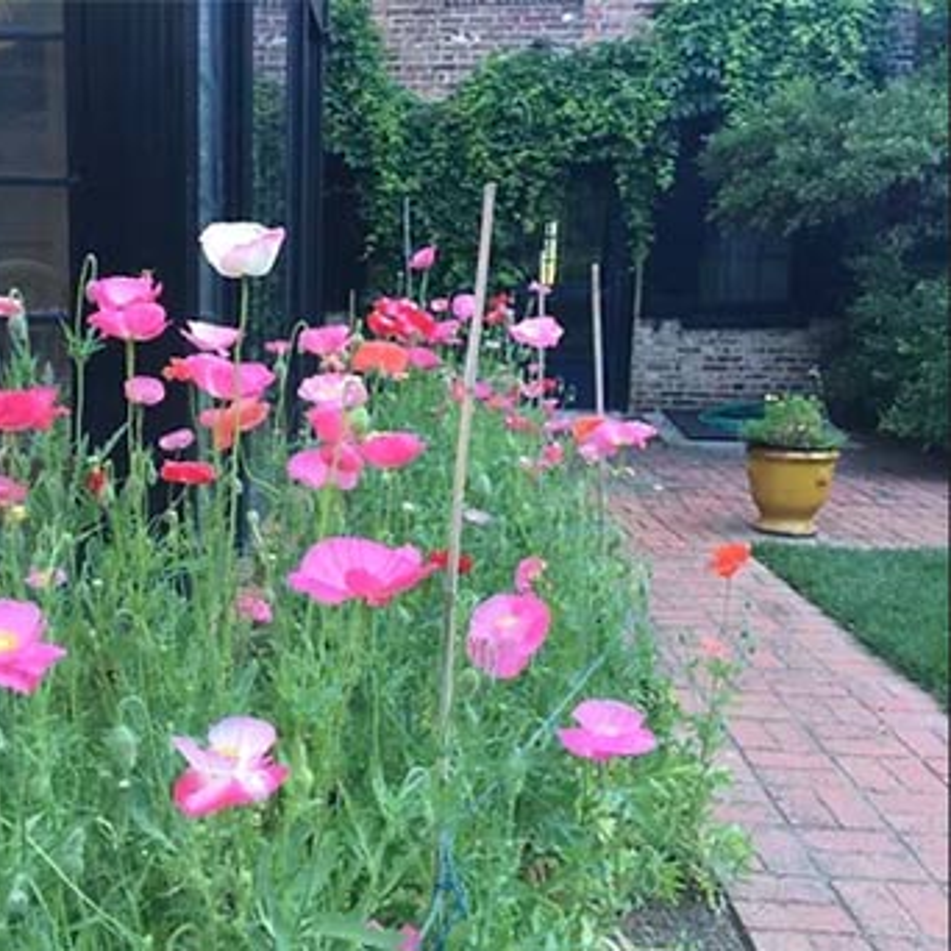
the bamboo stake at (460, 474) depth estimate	2.43 m
